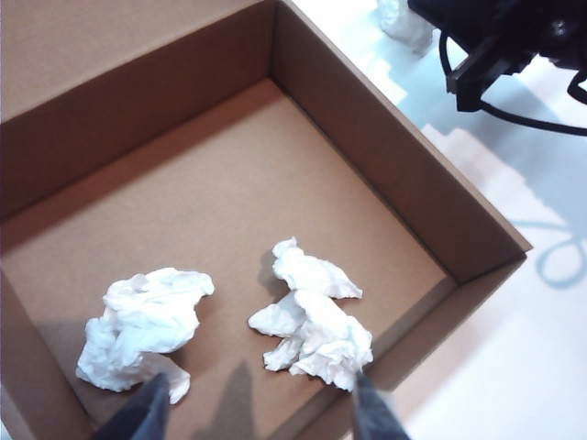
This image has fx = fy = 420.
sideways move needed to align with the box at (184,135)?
left by 64 mm
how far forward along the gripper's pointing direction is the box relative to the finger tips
approximately 183 mm
